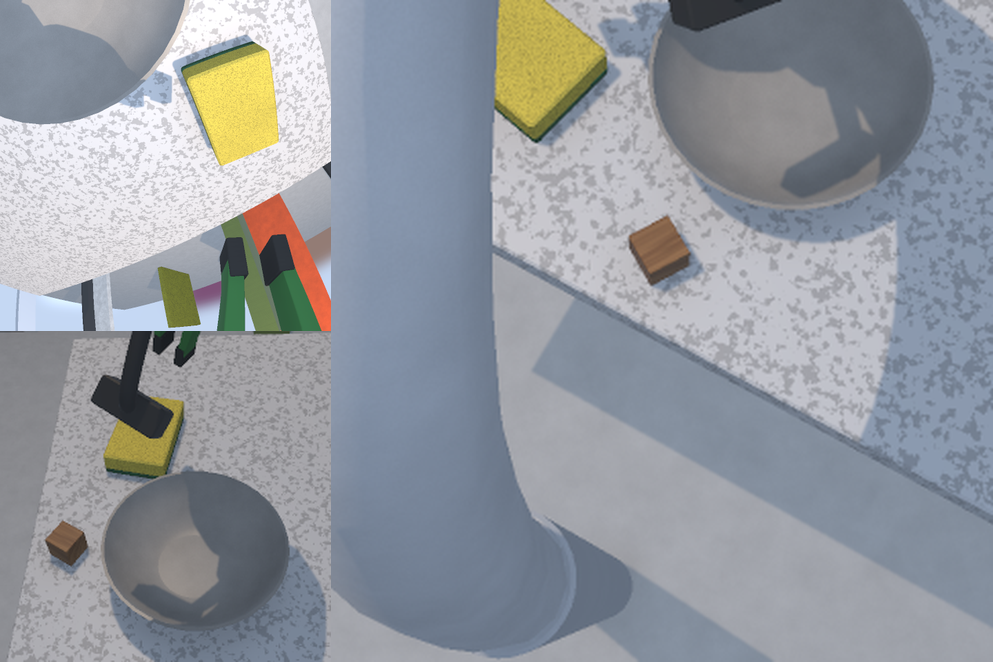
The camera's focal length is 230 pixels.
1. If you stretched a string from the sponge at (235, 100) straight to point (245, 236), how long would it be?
The distance is about 163.5 cm.
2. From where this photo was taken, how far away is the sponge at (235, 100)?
The camera is 18.5 cm from the sponge at (235, 100).
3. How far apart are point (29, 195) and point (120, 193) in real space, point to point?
That's roughly 13.0 cm.
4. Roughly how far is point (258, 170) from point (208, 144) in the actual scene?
Around 10.2 cm.
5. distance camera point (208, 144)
I'd say 25.6 cm.
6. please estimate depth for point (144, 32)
About 14.0 cm from the camera.
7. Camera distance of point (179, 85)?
Maybe 19.9 cm.
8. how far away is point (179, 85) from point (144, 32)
approx 6.8 cm
